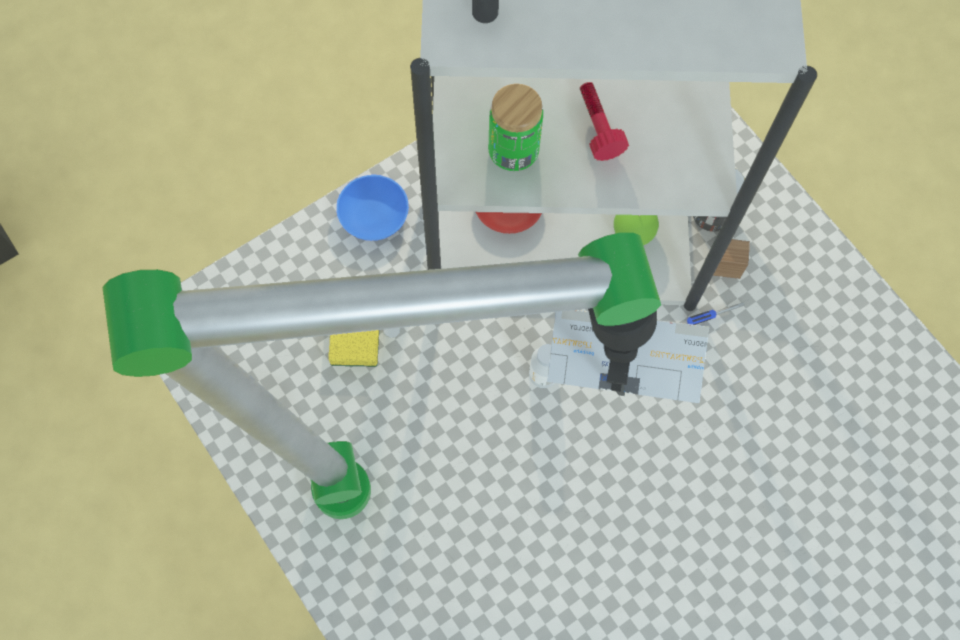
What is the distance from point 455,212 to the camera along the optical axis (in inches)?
71.10

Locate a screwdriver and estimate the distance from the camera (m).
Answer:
[710,315], 1.753 m

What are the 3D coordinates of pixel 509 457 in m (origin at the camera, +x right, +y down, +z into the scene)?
(0.044, 0.203, 1.688)

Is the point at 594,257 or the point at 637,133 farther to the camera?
the point at 637,133

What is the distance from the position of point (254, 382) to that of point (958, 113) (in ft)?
7.340

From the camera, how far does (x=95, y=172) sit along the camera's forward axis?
2.720 m

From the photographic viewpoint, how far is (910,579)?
5.353 ft

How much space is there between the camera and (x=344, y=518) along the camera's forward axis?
1.645 meters

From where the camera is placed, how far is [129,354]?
90.5 cm

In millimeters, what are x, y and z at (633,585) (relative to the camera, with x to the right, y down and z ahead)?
(218, 378, 1625)

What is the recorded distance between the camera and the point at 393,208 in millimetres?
1821

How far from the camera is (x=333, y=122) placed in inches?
109.20

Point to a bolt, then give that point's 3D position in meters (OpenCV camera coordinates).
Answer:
(606, 136), at (0.160, -0.232, 1.440)

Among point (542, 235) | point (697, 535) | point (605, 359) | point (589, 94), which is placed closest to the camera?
point (605, 359)

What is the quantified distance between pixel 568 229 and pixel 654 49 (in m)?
0.645

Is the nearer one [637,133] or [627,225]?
[637,133]

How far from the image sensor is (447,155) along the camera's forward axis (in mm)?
1482

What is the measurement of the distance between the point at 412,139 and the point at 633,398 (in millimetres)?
1242

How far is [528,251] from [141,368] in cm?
92.8
